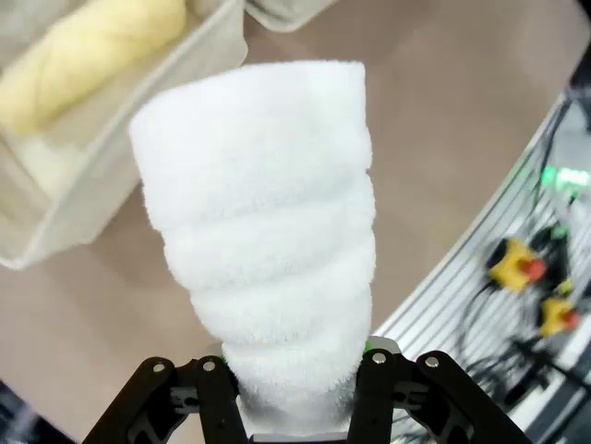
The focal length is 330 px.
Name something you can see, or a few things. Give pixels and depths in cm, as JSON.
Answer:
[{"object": "yellow towel", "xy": [88, 46], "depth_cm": 24.3}]

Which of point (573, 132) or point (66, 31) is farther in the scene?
point (573, 132)

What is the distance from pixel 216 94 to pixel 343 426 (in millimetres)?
128

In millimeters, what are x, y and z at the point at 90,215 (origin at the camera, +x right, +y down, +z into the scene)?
(-185, -10, 264)

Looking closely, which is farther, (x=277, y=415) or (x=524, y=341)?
(x=524, y=341)

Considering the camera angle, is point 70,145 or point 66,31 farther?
point 70,145

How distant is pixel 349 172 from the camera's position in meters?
0.092

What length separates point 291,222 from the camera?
85mm

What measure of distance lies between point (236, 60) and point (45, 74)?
0.635 feet

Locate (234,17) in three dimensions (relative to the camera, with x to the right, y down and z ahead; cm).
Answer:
(-4.3, -15.0, 20.4)

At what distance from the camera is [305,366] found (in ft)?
0.329

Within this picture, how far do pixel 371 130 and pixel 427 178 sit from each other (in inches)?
3.46

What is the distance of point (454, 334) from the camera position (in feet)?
1.906

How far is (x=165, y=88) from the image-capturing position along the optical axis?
0.204 meters

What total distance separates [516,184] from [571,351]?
1.629 ft

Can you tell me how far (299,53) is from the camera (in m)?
0.328

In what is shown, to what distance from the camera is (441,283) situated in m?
0.562

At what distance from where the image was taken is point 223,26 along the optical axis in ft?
0.660
